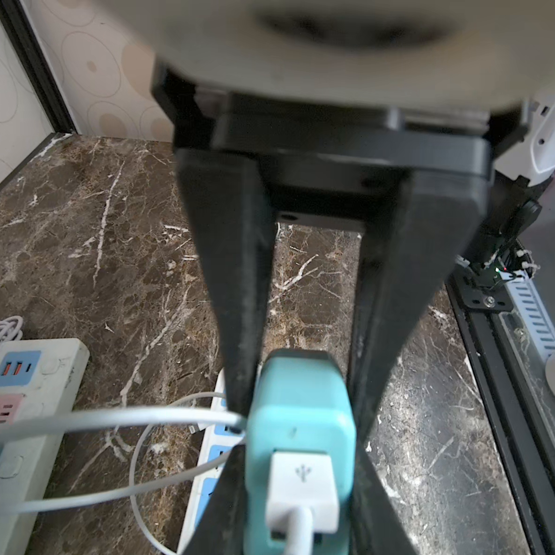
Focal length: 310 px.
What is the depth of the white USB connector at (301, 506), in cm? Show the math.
Real size ≈ 1.4 cm
Edge pixels: (266, 506), (339, 506)
Size in the image = 339 − 266 = 73 px
Distance = focal length × real size / size in the image = 310 × 1.4 / 73 = 5.9 cm
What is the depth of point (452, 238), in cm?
8.0
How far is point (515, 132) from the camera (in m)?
0.08
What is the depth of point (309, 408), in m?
0.07
